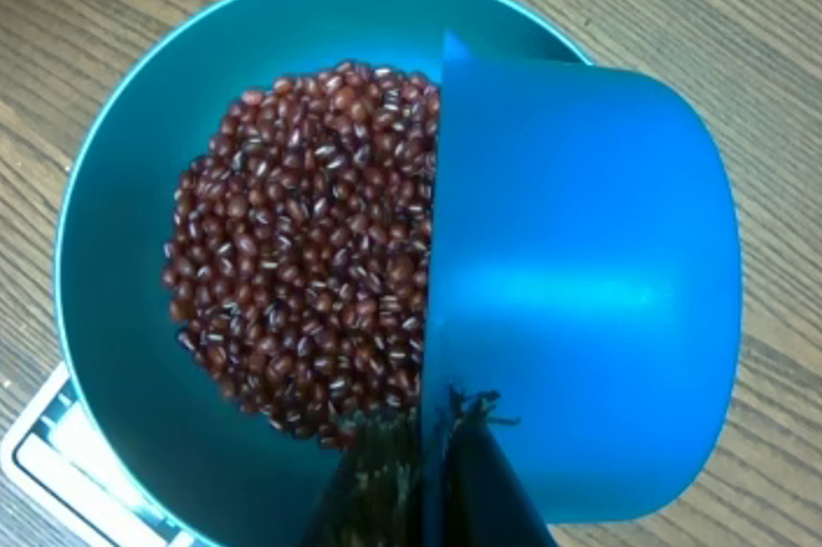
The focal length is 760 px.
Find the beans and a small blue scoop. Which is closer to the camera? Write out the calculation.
Beans: pixel (299, 259), depth ≈ 24.4 cm
Small blue scoop: pixel (578, 285), depth ≈ 10.1 cm
Depths: 10.1 < 24.4
Closer: small blue scoop
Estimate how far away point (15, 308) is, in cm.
29.8
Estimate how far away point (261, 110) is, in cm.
25.0
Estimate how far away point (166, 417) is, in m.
0.222
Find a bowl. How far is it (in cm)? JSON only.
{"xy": [105, 259], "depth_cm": 21.7}
